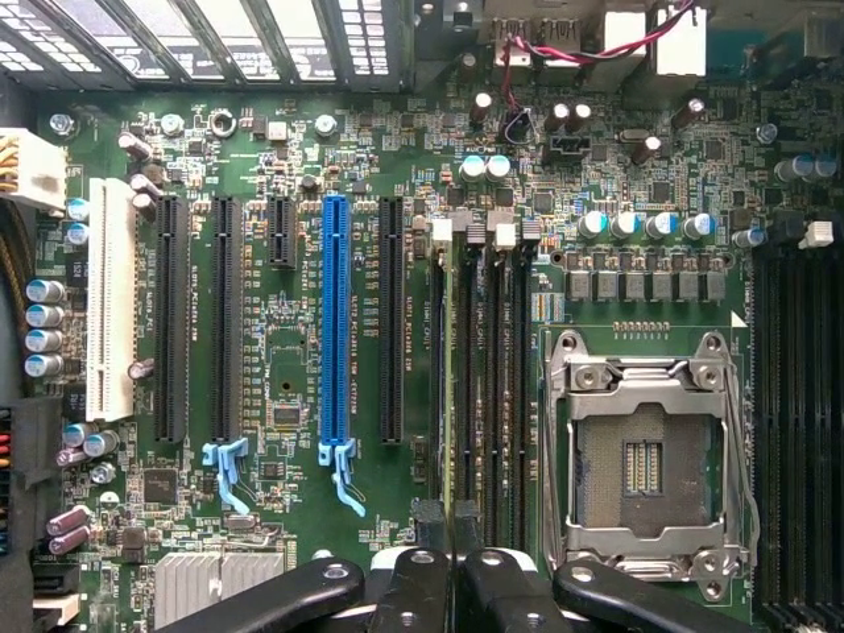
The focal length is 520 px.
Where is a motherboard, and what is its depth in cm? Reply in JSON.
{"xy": [347, 319], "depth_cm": 19.2}
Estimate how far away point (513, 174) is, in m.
0.20
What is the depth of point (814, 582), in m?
0.20
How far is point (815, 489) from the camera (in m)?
0.20
